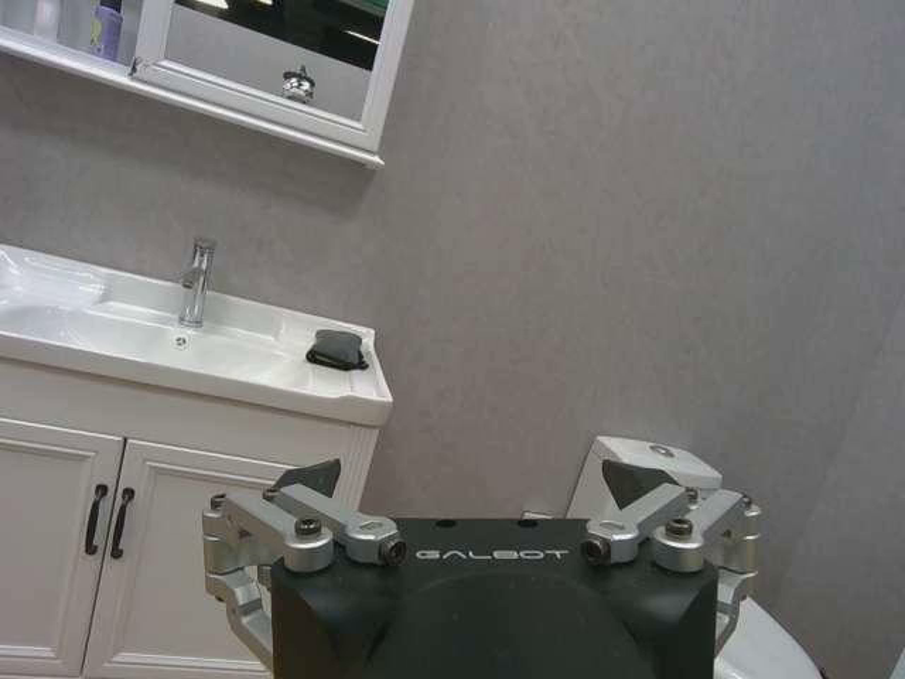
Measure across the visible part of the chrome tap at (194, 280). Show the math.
True span: about 19.0 cm
Opposite edges: (187, 325), (202, 237)
Apparent span = sqrt((202 - 187)^2 + (325 - 237)^2) = 89 px
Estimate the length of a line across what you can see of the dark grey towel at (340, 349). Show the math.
True span: about 10.8 cm
Opposite edges: (312, 347), (361, 352)
Apparent span = sqrt((361 - 312)^2 + (352 - 347)^2) = 49 px
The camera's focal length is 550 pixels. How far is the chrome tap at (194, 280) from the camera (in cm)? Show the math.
Distance from the camera = focal length * true span / apparent span = 550 * 19.0 / 89 = 117.4 cm
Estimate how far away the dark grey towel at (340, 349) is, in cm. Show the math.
Distance from the camera = focal length * true span / apparent span = 550 * 10.8 / 49 = 121.2 cm
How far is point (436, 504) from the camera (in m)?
1.47
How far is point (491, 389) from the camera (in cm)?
142.7
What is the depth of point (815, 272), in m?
1.54
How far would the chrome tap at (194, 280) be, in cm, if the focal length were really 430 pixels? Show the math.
Distance from the camera = focal length * true span / apparent span = 430 * 19.0 / 89 = 91.8 cm
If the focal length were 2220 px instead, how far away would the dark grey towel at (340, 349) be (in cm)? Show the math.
Distance from the camera = focal length * true span / apparent span = 2220 * 10.8 / 49 = 489.3 cm
